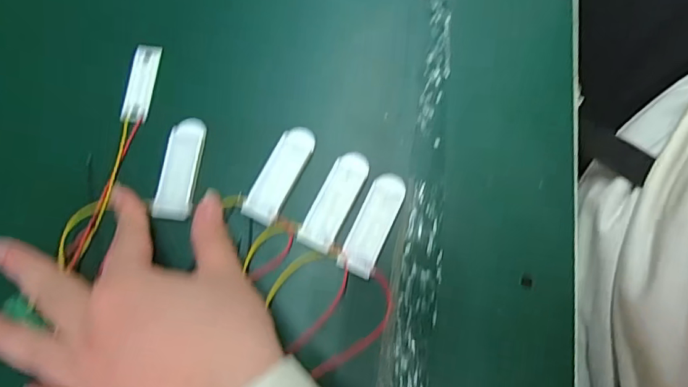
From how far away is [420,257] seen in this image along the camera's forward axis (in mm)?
270

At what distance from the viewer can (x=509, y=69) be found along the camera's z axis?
29.6 cm

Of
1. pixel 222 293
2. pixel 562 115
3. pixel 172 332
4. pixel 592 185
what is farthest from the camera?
pixel 592 185

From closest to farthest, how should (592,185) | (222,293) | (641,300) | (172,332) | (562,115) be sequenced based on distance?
(172,332), (222,293), (641,300), (562,115), (592,185)

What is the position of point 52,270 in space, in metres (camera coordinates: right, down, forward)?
(-0.154, 0.041, 0.251)

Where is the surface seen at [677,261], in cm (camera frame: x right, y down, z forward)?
(16.7, 3.4, 23.8)

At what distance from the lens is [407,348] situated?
0.260 m

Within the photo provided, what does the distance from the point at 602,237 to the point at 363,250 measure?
0.156 metres

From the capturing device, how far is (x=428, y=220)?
27.6 centimetres

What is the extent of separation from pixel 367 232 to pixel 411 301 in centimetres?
4.5

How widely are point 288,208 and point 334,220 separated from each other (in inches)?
1.12

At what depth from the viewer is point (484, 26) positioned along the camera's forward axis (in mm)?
304

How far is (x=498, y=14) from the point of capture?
1.007ft

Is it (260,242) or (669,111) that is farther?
(669,111)

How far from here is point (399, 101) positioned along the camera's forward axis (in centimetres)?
29.7

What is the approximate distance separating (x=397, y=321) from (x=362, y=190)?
76mm

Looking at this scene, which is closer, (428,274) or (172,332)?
(172,332)

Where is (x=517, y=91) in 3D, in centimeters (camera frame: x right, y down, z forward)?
(10.7, -6.3, 29.3)

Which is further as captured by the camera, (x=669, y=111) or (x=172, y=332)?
(x=669, y=111)

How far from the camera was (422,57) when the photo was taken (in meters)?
0.303

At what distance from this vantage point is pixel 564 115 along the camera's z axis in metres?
0.287

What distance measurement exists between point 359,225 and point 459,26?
145mm

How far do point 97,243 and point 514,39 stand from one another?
0.283m
